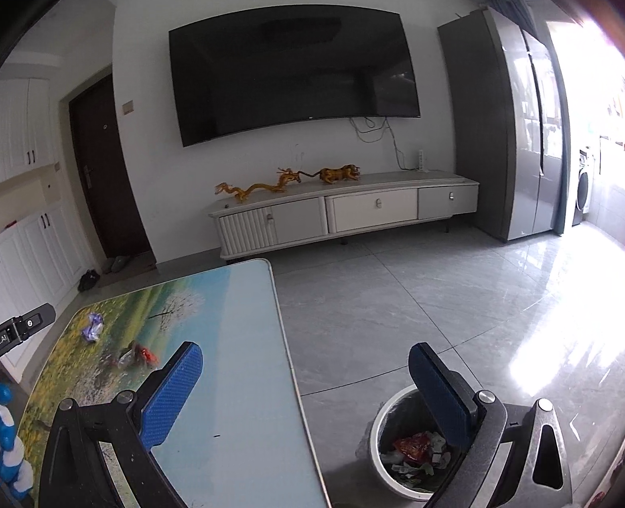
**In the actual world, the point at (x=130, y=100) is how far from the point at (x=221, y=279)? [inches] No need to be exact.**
Approx. 65 inches

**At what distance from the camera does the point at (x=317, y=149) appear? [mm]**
Approx. 1499 millimeters

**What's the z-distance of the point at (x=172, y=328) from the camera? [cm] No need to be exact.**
Approx. 36 centimeters

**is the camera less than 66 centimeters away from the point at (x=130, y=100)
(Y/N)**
N

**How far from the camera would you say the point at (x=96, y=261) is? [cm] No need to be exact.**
Approx. 185 centimeters

